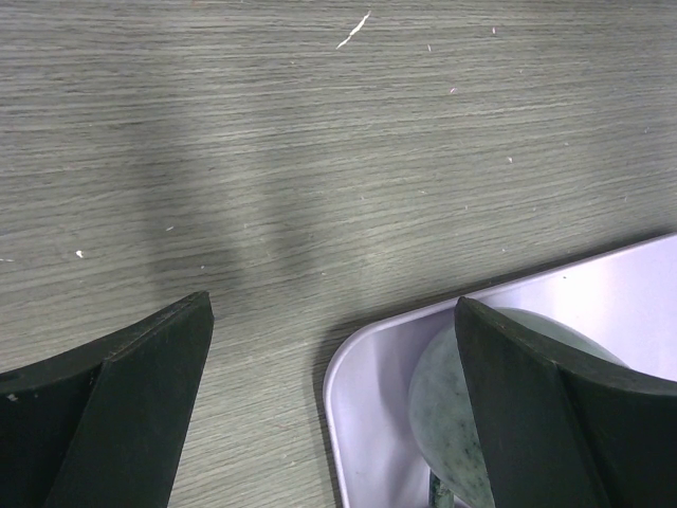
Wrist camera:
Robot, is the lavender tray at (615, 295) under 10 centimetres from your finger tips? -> Nope.
